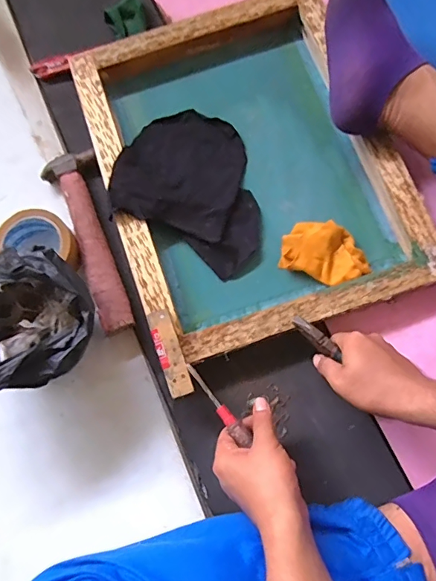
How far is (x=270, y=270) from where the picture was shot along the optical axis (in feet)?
1.93

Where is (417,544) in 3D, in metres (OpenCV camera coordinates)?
(0.202, 0.258, 0.463)

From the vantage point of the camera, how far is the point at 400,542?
0.46 metres

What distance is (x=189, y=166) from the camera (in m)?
0.62

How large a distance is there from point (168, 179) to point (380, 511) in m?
0.47

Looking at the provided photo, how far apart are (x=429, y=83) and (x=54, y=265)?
47.6cm

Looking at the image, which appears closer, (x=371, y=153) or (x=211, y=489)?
(x=211, y=489)

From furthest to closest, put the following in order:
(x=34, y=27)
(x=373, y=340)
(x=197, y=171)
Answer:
1. (x=34, y=27)
2. (x=197, y=171)
3. (x=373, y=340)

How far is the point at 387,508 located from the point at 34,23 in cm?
80.6

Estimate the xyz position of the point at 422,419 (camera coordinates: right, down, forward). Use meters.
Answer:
(0.197, 0.125, 0.441)

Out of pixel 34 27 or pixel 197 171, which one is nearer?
pixel 197 171

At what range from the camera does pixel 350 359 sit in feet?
1.62

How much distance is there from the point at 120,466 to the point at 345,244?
39.4 cm

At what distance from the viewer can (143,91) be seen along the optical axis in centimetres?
66.1

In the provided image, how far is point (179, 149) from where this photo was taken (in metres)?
0.62

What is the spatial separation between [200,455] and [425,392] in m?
0.26

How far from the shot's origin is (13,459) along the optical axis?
556 millimetres

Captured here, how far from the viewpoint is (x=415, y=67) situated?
56.4 cm

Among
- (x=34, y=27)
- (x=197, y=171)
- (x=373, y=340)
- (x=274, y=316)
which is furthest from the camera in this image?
(x=34, y=27)

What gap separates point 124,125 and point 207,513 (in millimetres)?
524

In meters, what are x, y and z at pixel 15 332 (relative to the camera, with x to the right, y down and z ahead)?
(-0.235, 0.049, 0.530)

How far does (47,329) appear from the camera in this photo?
537 mm

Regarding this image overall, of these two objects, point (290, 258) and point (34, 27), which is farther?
point (34, 27)
